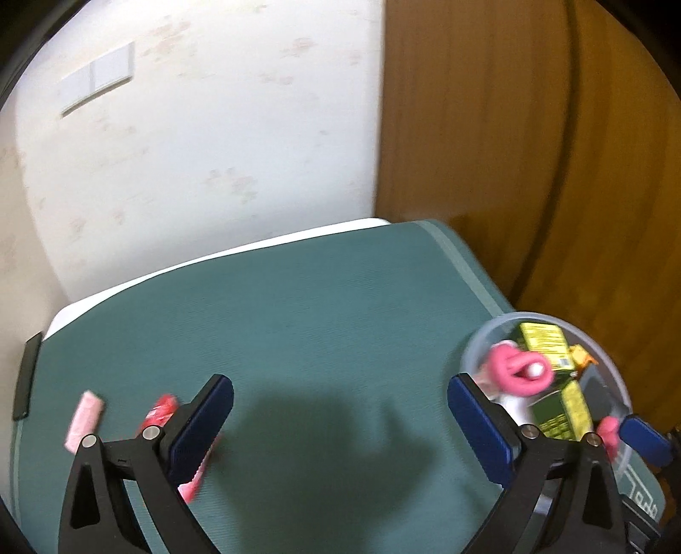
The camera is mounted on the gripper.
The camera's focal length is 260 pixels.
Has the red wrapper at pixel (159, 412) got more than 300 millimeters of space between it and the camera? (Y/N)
N
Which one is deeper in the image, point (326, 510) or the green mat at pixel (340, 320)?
the green mat at pixel (340, 320)
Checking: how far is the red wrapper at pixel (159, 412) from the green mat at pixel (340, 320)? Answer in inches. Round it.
8 inches
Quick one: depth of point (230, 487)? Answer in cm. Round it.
15 centimeters
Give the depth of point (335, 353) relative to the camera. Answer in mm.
242 millimeters
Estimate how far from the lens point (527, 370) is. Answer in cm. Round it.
16 centimeters
